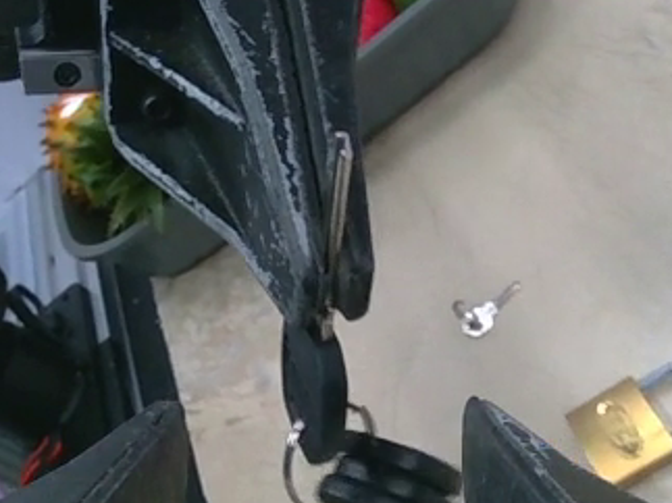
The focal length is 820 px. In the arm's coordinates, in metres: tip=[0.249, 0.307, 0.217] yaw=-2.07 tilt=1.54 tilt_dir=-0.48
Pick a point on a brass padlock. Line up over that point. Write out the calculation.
Brass padlock: pixel (645, 420)
Where the gripper would land: (320, 416)
Offset right in the image ~ 0.023 m
Offset up in the image ~ 0.085 m
Image right, in the arm's axes = (cos(yaw), sin(yaw)) = (cos(-2.07), sin(-2.07)) = (-0.479, -0.878)
Image up, in the arm's axes = (-sin(yaw), cos(yaw)) = (0.878, -0.479)
Move = offset right * image right + offset up * image up = 0.023 * (-0.479, -0.878) + 0.085 * (0.878, -0.479) = (0.064, -0.061) m
Goal = tip + move = (0.249, 0.307) + (0.064, -0.061) = (0.313, 0.246) m
Distance to move = sqrt(0.064**2 + (-0.061)**2) = 0.088 m
Lined up before moving (within 0.02 m)? 0.088 >= 0.02, so no
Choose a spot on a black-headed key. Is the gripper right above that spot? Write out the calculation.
Black-headed key: pixel (313, 368)
Where the gripper would land: (320, 416)
Offset right in the image ~ 0.005 m
Offset up in the image ~ 0.004 m
Image right, in the arm's axes = (cos(yaw), sin(yaw)) = (cos(-2.07), sin(-2.07)) = (-0.479, -0.878)
Image up, in the arm's axes = (-sin(yaw), cos(yaw)) = (0.878, -0.479)
Move = offset right * image right + offset up * image up = 0.005 * (-0.479, -0.878) + 0.004 * (0.878, -0.479) = (0.001, -0.006) m
Goal = tip + move = (0.249, 0.307) + (0.001, -0.006) = (0.250, 0.301) m
Distance to move = sqrt(0.001**2 + (-0.006)**2) = 0.006 m
Lined up (within 0.02 m)? 0.006 < 0.02, so yes
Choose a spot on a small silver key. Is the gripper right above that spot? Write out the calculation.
Small silver key: pixel (485, 308)
Where the gripper would land: (320, 416)
Offset right in the image ~ -0.036 m, ignoring height (the point only appears right of the landing spot because of the viewpoint)
Offset up in the image ~ 0.169 m
Image right, in the arm's axes = (cos(yaw), sin(yaw)) = (cos(-2.07), sin(-2.07)) = (-0.479, -0.878)
Image up, in the arm's axes = (-sin(yaw), cos(yaw)) = (0.878, -0.479)
Move = offset right * image right + offset up * image up = -0.036 * (-0.479, -0.878) + 0.169 * (0.878, -0.479) = (0.166, -0.049) m
Goal = tip + move = (0.249, 0.307) + (0.166, -0.049) = (0.415, 0.258) m
Distance to move = sqrt(0.166**2 + (-0.049)**2) = 0.173 m
Lined up (within 0.02 m)? 0.173 >= 0.02, so no
